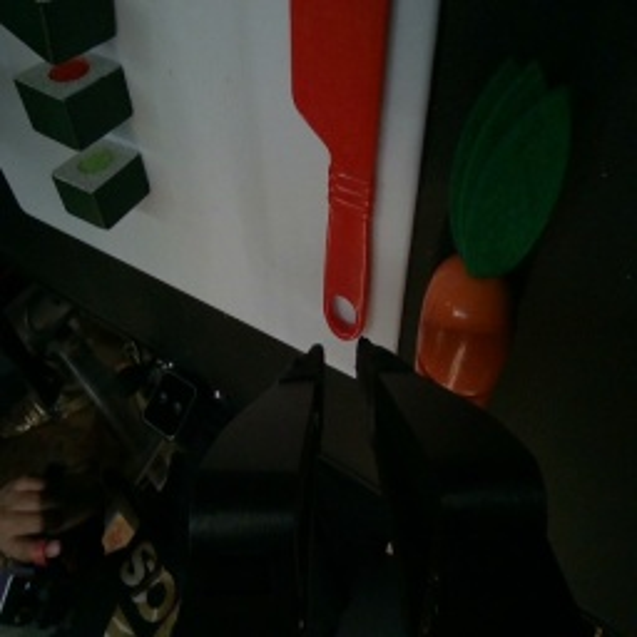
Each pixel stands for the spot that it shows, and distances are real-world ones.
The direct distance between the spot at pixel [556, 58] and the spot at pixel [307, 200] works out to 12cm.
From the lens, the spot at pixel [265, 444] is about 8cm away.
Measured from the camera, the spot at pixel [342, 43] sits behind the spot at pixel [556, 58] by 3cm.
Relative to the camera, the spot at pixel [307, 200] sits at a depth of 21cm.
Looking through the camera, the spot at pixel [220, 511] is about 7cm away.
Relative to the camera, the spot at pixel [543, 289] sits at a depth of 16cm.
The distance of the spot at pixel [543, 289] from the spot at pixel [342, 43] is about 11cm.
